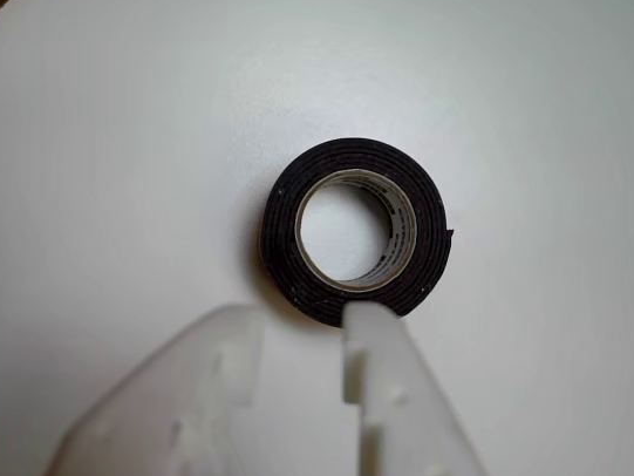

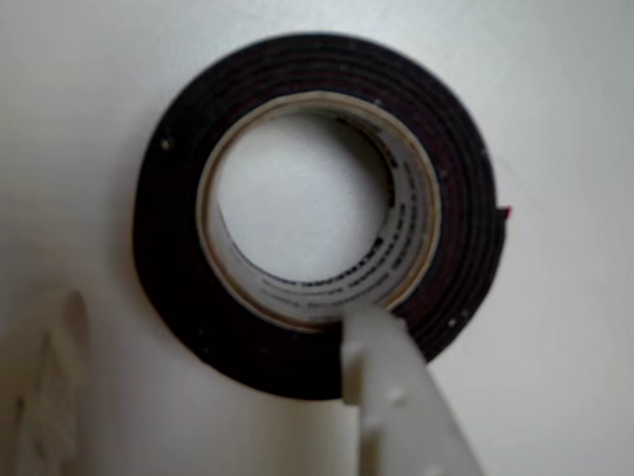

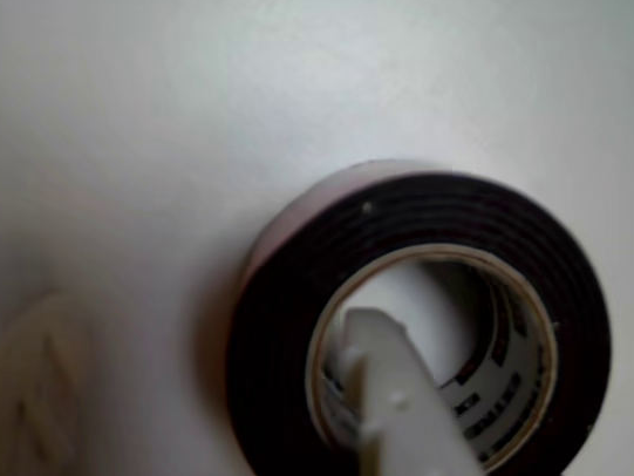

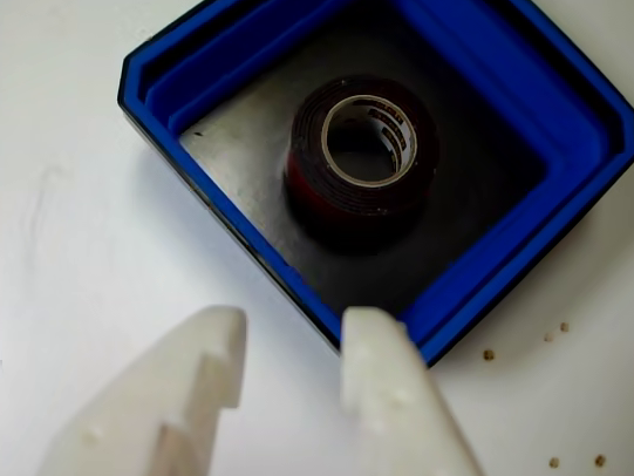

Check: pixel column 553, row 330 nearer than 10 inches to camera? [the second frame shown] yes
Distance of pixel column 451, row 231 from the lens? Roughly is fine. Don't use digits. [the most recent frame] eight inches
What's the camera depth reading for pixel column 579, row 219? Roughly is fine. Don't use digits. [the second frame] six inches
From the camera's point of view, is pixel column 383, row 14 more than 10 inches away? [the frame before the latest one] no
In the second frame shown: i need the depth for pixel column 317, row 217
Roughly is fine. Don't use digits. five inches
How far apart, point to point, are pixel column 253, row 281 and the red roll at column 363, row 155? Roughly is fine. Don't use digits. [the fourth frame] four inches
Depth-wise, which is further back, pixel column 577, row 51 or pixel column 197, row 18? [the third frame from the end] pixel column 577, row 51
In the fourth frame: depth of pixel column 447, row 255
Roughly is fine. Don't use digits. eight inches
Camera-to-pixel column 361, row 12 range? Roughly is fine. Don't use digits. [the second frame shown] five inches
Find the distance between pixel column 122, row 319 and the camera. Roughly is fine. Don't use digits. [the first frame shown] seven inches
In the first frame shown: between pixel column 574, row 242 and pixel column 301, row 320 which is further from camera pixel column 574, row 242
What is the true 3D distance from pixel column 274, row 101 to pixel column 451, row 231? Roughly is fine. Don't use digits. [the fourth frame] six inches
